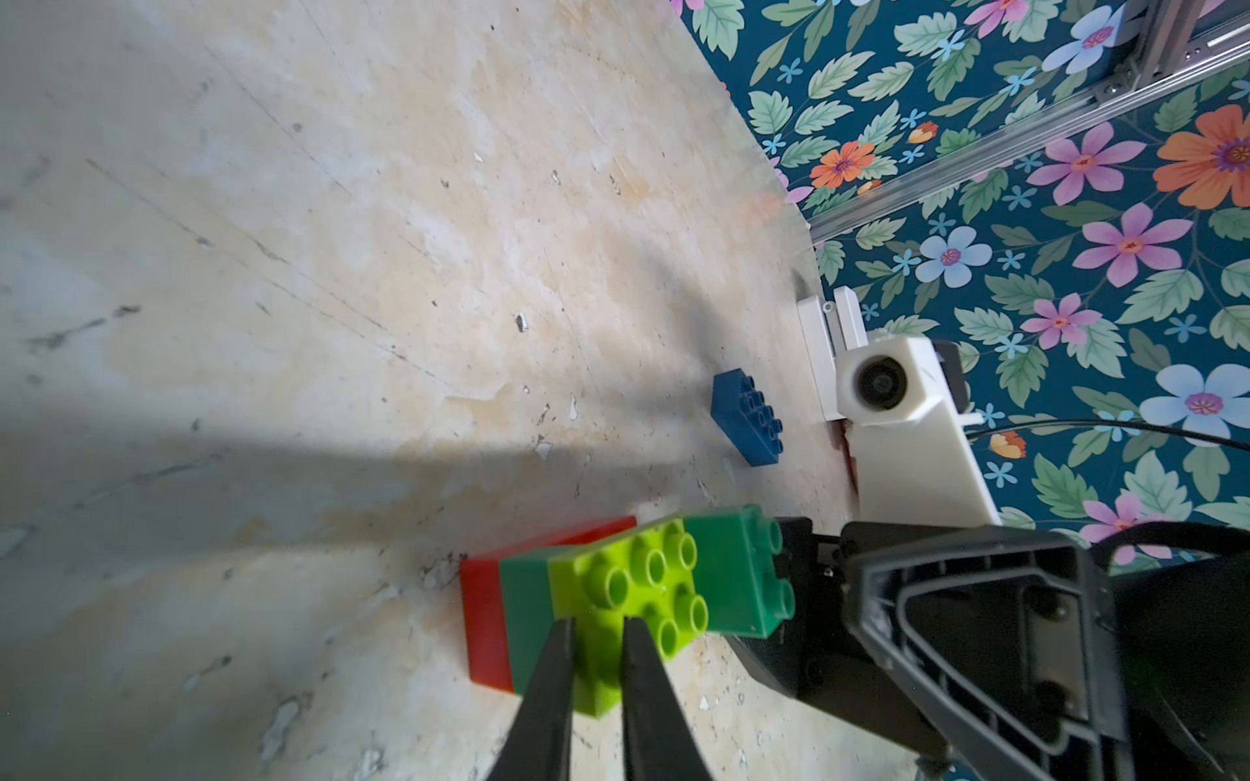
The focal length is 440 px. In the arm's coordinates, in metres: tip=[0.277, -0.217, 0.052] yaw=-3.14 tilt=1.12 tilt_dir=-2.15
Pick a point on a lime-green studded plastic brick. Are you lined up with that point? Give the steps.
Lime-green studded plastic brick: at (629, 581)
Going straight down, the gripper lands at: (602, 640)
Offset right in the image ~ -0.001 m
Offset up in the image ~ 0.011 m
Image right, in the arm's axes = (cos(yaw), sin(yaw)) = (cos(-3.14), sin(-3.14)) = (-1.000, -0.002)
Image up, in the arm's axes = (-sin(yaw), cos(yaw)) = (0.002, -1.000)
Move = offset right * image right + offset up * image up = -0.001 * (-1.000, -0.002) + 0.011 * (0.002, -1.000) = (0.001, -0.011) m
Goal = tip + move = (0.277, -0.217) + (0.001, -0.011) = (0.278, -0.228) m
Length of the move = sqrt(0.001**2 + (-0.011)**2) = 0.011 m
Lined up (within 0.02 m)? 0.011 < 0.02, so yes
